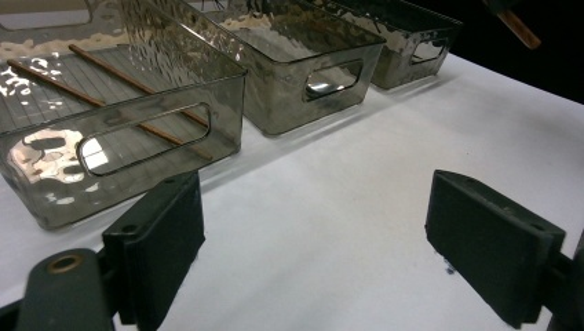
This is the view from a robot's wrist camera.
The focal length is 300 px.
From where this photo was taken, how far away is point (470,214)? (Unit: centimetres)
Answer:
Roughly 7.7 cm.
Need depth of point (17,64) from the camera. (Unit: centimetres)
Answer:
Roughly 30.6 cm.
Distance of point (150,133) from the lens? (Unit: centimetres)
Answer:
Roughly 26.2 cm.
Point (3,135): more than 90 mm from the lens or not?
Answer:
Yes.
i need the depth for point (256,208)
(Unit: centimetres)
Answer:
Roughly 22.2 cm.
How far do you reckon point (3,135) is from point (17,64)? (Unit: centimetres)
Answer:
Roughly 24.3 cm.
